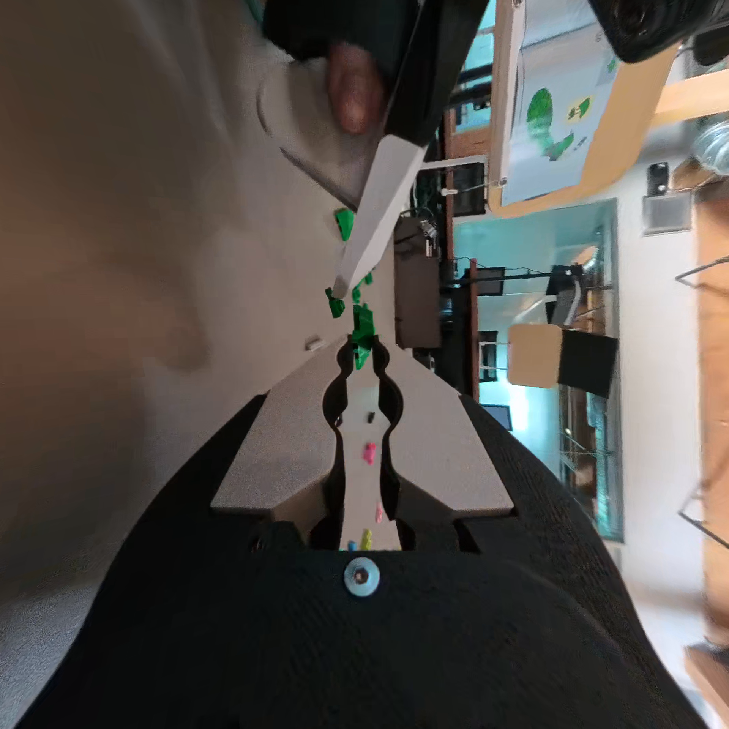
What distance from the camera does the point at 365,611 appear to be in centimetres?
4.6

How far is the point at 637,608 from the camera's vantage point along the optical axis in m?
3.25

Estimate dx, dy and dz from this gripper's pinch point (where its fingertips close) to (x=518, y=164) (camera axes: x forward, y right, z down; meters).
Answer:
(0.317, 0.238, -0.295)

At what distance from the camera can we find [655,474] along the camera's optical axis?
3.20m

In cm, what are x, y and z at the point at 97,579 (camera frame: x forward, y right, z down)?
(8.6, -7.5, 6.0)

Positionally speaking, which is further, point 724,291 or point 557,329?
point 724,291

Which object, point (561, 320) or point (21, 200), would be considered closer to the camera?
point (21, 200)

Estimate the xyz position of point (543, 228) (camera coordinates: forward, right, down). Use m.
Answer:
(3.621, 2.124, -1.616)

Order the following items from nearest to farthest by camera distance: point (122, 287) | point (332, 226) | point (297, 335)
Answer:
point (122, 287), point (297, 335), point (332, 226)

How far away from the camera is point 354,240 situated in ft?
0.39

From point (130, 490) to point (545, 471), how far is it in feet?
0.39

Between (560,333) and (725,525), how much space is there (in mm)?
3430

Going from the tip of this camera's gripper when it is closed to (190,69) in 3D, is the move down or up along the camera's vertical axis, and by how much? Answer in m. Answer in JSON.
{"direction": "up", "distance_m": 0.101}

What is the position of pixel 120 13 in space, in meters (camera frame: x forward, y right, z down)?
(0.094, -0.075, -0.108)

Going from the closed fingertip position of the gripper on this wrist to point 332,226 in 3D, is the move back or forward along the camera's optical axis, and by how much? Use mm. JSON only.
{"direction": "forward", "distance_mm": 98}

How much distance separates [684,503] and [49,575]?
4.73m

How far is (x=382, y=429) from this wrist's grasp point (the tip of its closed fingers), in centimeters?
26.7

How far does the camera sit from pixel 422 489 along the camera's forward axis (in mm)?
68

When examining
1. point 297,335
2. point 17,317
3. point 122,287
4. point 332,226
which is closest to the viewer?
point 17,317

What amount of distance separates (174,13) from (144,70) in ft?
0.11

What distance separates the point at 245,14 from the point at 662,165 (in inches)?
179.18

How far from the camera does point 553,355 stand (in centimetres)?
149.4

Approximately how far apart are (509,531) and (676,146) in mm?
4868

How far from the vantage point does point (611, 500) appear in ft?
11.13

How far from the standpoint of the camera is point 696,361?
10.100 ft

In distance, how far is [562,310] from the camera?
1.55m

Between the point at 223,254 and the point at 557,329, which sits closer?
the point at 223,254
